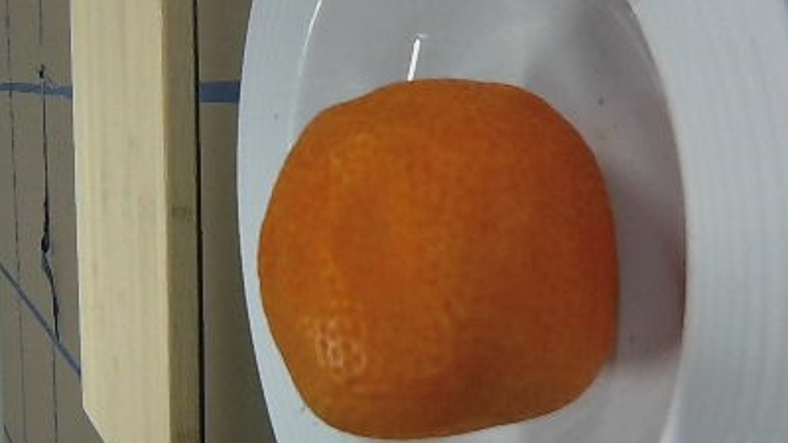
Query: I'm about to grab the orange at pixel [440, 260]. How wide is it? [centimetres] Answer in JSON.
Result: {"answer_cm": 6.9}
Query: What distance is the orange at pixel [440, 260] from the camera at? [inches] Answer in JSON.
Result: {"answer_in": 6.1}
